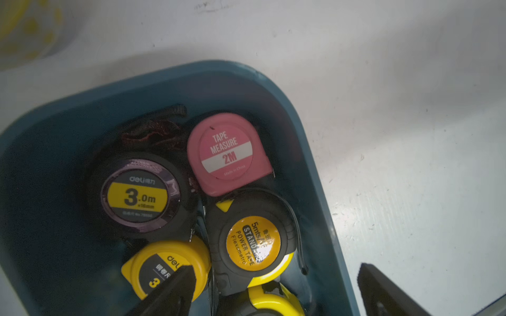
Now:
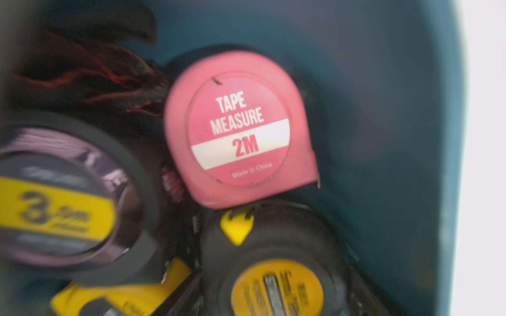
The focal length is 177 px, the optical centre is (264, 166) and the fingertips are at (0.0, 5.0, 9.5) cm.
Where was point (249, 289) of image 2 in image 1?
[235, 237]
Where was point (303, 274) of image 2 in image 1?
[265, 223]
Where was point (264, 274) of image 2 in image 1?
[243, 227]
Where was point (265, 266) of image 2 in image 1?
[243, 222]
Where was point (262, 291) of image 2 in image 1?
[243, 237]
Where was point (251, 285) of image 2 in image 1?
[236, 234]
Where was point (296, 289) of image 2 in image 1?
[263, 232]
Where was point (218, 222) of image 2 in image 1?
[216, 204]
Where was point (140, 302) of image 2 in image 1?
[176, 256]
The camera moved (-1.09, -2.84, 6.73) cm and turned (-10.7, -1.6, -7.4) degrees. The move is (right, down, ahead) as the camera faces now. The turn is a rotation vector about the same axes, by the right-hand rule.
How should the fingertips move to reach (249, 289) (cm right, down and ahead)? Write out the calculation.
In image 1: (235, 237)
Lens distortion: small
With the camera's turn undone = (235, 237) rotated by (10.7, 1.6, 7.4) degrees = (235, 197)
Shift in y = 197 - 289 = -92 px
Pixels from centre = 197 - 166 = 31 px
Depth = (focal length * move down - pixels from centre * move ahead) / shift = (177 * (-2.84) - 31 * 6.73) / (-92) = (-502.68 - 208.63) / (-92) = -711.31 / (-92) = 7.7 cm
Right of the camera ≈ -0.7 cm
Down from the camera ≈ 5.0 cm
Offset = (right, down, depth) - fingertips = (-0.7, 5.0, 7.7) - (0.0, 5.0, 9.5) = (-0.7, 0.0, -1.8) cm
Between the fingers? yes
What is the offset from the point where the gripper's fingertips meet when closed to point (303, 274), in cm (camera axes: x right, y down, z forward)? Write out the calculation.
In image 1: (265, 223)
Lens distortion: small
With the camera's turn undone = (265, 223) rotated by (10.7, 1.6, 7.4) degrees = (265, 188)
Shift in y = 188 - 274 = -86 px
Pixels from centre = 188 - 166 = 22 px
Depth = (focal length * move down - pixels from centre * move ahead) / shift = (177 * (-2.84) - 22 * 6.73) / (-86) = (-502.68 - 148.06) / (-86) = -650.74 / (-86) = 7.6 cm
Right of the camera ≈ 1.6 cm
Down from the camera ≈ 4.3 cm
Offset = (right, down, depth) - fingertips = (1.6, 4.3, 7.6) - (0.0, 5.0, 9.5) = (1.6, -0.7, -1.9) cm
Between the fingers? maybe
